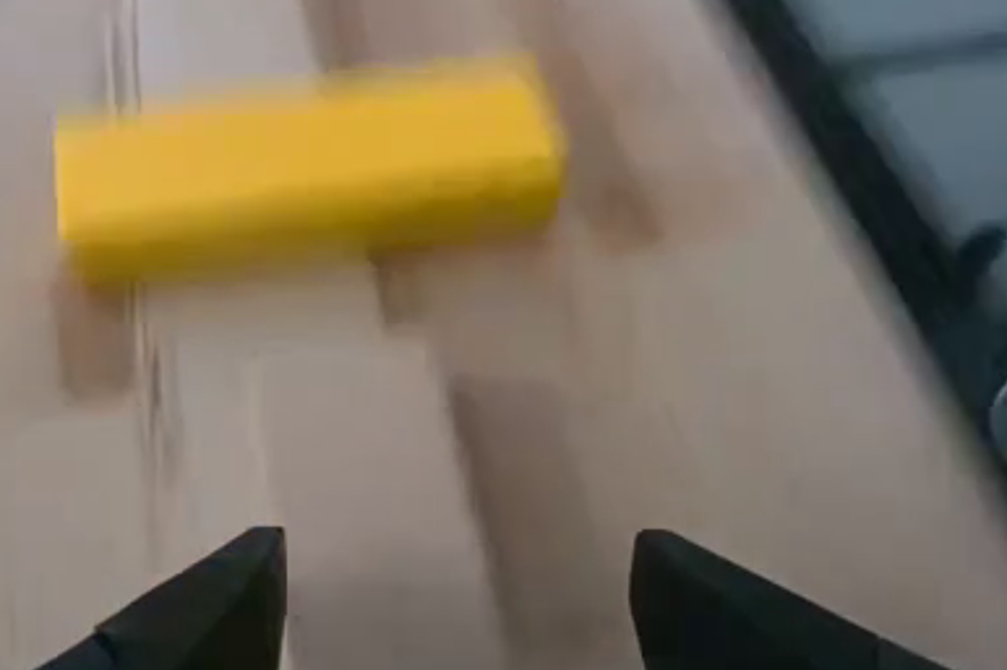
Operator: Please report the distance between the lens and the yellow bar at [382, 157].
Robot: 15.4 centimetres
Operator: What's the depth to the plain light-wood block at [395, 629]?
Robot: 11.4 centimetres
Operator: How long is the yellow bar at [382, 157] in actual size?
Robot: 9.2 centimetres
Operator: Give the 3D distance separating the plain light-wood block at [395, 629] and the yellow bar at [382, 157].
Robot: 8.6 centimetres
